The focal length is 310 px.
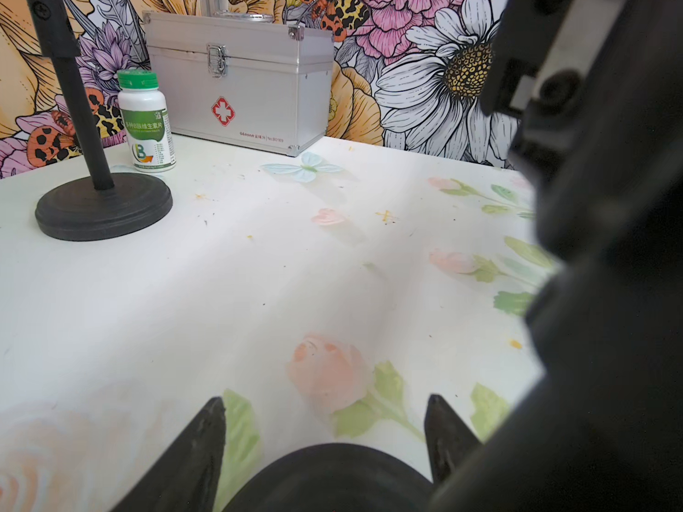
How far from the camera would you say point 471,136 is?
575 mm

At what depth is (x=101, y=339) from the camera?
0.624 ft

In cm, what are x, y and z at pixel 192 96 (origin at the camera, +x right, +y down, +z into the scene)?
(-24.1, -24.1, 47.7)

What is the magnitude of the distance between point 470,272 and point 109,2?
611 millimetres

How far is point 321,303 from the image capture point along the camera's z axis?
233mm

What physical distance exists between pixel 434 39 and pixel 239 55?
0.33m

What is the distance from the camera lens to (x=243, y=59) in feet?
1.40

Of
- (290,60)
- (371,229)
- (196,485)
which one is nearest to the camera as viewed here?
(196,485)

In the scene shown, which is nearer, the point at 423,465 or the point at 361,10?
the point at 423,465

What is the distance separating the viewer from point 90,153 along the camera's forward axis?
0.28 meters

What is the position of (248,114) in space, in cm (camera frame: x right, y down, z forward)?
(-14.6, -20.6, 46.5)

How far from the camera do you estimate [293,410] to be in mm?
168

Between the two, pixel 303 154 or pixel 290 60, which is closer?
pixel 290 60

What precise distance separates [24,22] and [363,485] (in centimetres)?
57.4

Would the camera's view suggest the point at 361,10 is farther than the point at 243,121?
Yes

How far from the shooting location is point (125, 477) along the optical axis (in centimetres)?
13.7

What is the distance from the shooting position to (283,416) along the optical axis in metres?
0.17

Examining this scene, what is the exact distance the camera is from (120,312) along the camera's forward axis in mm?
208

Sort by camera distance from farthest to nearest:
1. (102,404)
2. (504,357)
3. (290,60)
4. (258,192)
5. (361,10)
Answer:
(361,10), (290,60), (258,192), (504,357), (102,404)

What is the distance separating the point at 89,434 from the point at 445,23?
647 mm

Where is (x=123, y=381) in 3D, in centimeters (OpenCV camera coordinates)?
(-12.2, 6.5, 17.1)

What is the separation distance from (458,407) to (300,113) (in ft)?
1.35

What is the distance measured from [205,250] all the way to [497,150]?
1.760 ft
